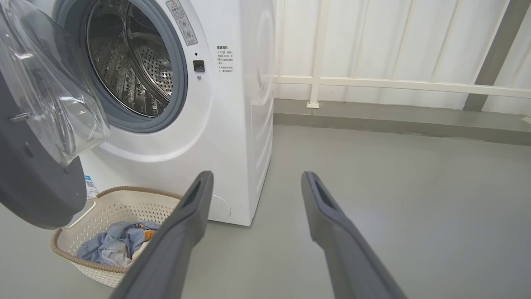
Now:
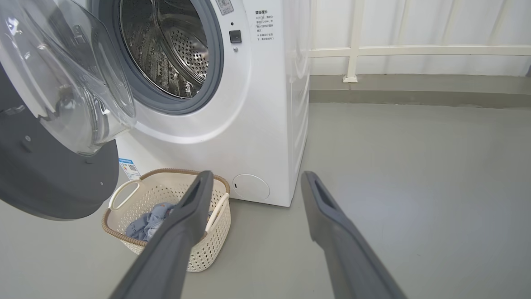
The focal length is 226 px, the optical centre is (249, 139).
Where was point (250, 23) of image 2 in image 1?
[212, 56]
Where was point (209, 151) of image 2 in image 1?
[171, 171]
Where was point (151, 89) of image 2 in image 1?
[115, 106]
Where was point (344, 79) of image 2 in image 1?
[307, 104]
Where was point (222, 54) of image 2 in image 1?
[186, 80]
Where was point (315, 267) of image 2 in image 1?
[269, 285]
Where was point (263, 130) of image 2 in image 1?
[224, 152]
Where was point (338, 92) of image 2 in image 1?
[301, 116]
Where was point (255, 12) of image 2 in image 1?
[217, 47]
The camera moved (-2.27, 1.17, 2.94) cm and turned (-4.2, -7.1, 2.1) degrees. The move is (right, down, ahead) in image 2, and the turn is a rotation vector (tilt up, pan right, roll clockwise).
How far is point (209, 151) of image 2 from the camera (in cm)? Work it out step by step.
Match in image 1: (171, 171)
Lens distortion: small
Without the rotation = (171, 171) rotated by (4.2, 7.1, -2.1) degrees = (203, 156)
Parallax in x = 203 - 209 = -6 px, too small to triangulate
Estimated depth ~ 57.5 cm
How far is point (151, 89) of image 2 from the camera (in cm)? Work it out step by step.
Match in image 1: (115, 106)
Lens distortion: small
Without the rotation = (115, 106) rotated by (4.2, 7.1, -2.1) degrees = (148, 96)
Parallax in y = 96 - 89 = 7 px, too small to triangulate
Estimated depth ~ 59.9 cm
